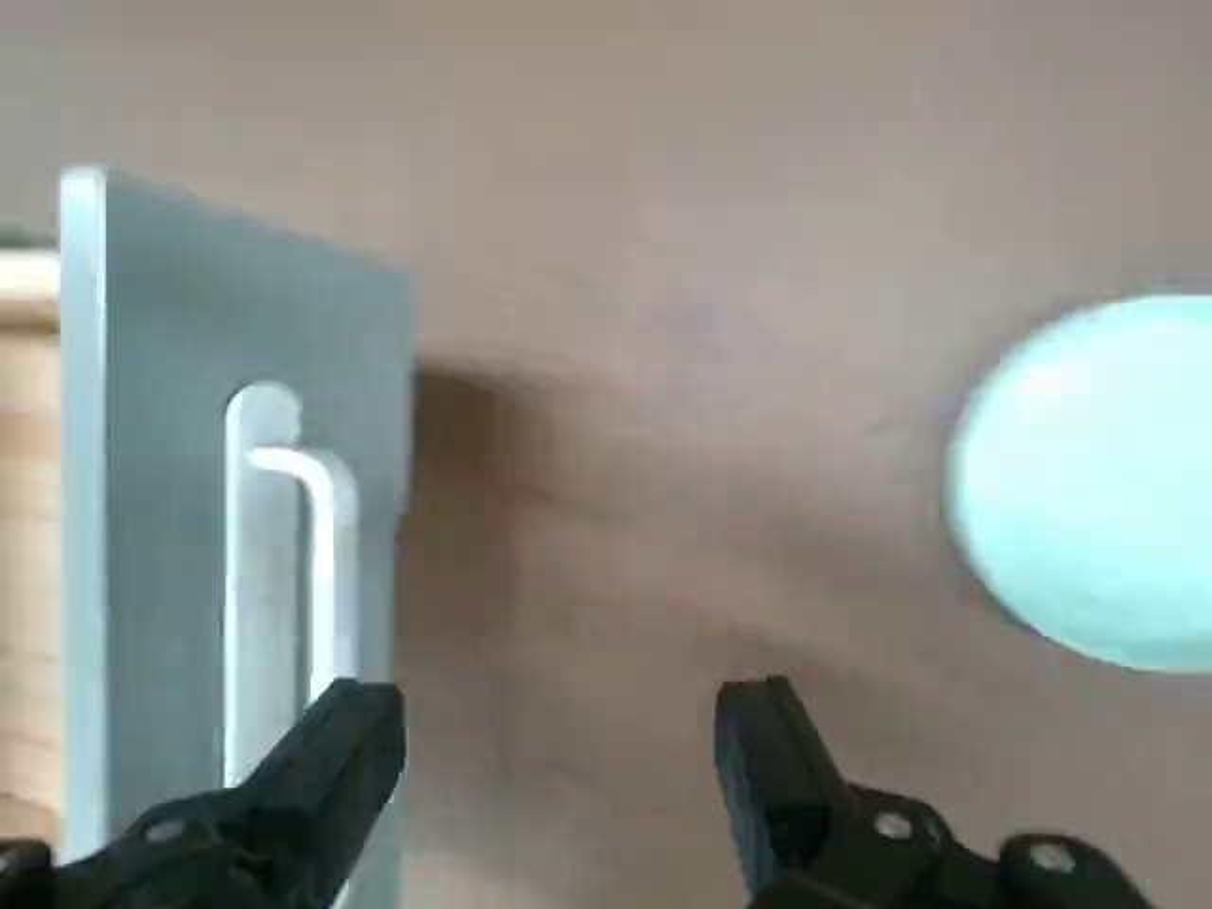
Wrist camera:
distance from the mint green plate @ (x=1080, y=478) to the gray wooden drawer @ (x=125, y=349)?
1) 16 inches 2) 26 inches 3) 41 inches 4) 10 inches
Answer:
1) 16 inches
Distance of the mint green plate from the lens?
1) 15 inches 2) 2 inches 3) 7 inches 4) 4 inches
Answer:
1) 15 inches
